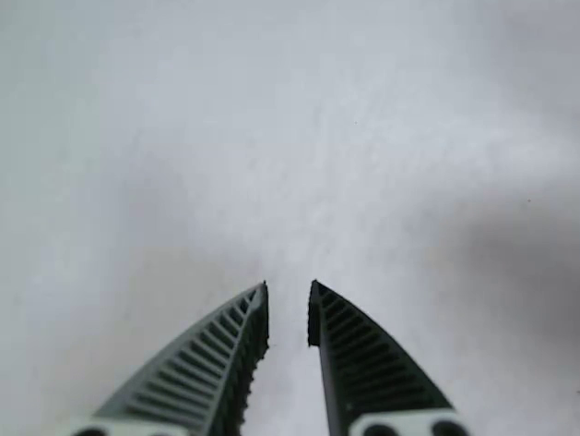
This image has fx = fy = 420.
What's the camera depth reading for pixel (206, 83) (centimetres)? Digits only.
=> 20.9
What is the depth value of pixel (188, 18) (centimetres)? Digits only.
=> 22.6
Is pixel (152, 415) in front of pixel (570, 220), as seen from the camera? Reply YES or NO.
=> YES
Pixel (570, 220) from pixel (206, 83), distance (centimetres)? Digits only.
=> 17.4
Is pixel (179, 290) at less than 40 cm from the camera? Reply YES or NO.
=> YES
